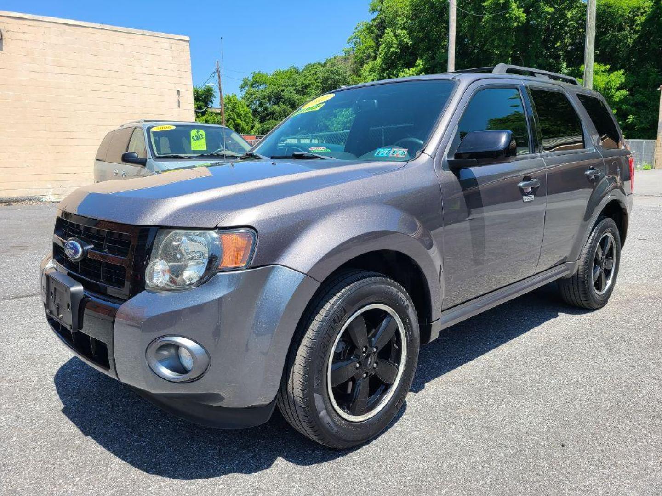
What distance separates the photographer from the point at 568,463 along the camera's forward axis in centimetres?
228

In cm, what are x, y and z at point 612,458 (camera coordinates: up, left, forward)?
(-94, -125, 231)

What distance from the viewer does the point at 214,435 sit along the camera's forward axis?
256cm

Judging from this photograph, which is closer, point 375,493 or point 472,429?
point 375,493

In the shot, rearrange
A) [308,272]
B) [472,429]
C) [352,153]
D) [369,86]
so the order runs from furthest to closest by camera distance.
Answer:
1. [369,86]
2. [352,153]
3. [472,429]
4. [308,272]

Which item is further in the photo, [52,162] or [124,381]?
[52,162]

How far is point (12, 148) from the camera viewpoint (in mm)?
15031

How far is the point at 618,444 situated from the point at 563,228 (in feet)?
5.62

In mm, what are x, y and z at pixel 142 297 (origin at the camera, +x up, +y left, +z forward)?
(-193, 729, 2012)

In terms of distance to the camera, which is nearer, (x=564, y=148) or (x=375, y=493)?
(x=375, y=493)

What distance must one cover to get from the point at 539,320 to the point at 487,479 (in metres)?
2.28

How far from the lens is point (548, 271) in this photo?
3766 mm

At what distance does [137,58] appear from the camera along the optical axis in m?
16.7

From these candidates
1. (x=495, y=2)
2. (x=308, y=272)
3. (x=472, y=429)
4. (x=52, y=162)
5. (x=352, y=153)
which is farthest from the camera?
(x=495, y=2)

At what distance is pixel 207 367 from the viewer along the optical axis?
1983 millimetres

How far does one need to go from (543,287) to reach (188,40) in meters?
16.1

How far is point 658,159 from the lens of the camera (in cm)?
2977

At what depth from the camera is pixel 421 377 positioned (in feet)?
10.4

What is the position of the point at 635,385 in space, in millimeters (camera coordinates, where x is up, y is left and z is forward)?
(-797, -1768, 3021)

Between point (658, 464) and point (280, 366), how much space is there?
1.70 meters

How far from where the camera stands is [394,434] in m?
2.55

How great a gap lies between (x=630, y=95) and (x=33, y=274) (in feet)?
116

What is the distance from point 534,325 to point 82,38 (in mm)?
16310
